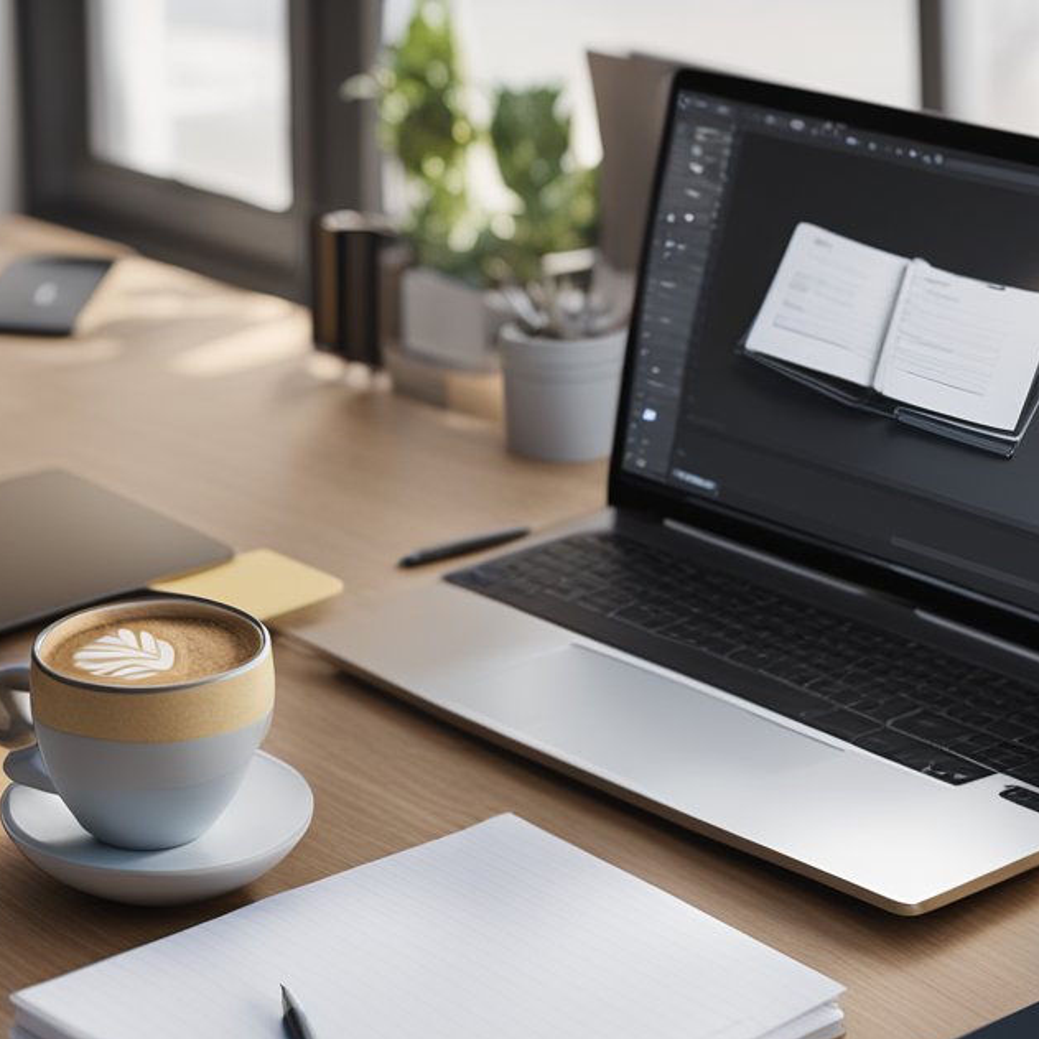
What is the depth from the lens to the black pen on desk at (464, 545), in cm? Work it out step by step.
Opposite edges: (396, 564), (530, 531)
Actual size across the view ~ 9.4 cm
Apparent size = sqrt((530 - 396)**2 + (564 - 531)**2) = 138 px
Focal length ~ 2100 px
Distance = focal length * actual size / apparent size = 2100 * 9.4 / 138 = 143.0 cm
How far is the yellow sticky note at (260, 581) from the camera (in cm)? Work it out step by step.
Opposite edges: (156, 585), (343, 589)
Actual size across the view ~ 12.0 cm
Apparent size = sqrt((343 - 156)**2 + (589 - 585)**2) = 187 px
Distance = focal length * actual size / apparent size = 2100 * 12.0 / 187 = 134.8 cm
